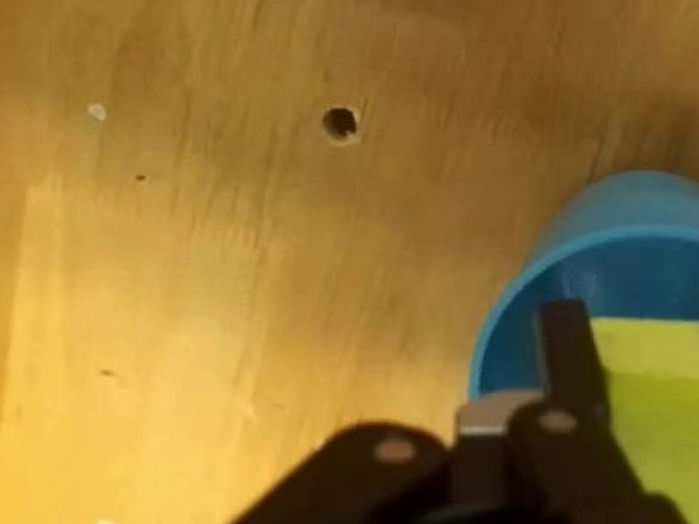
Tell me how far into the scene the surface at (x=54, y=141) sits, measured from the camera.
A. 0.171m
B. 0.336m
B

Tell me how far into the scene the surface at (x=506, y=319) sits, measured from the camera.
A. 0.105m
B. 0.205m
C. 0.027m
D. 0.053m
B

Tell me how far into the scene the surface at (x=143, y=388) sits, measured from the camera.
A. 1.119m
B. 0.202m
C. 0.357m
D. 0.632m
C

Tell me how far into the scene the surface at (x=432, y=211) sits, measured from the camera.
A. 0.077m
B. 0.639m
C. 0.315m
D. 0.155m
C

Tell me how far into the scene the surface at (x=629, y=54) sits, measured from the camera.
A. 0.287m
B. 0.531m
A

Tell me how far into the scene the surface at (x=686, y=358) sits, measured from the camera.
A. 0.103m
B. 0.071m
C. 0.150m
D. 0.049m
C

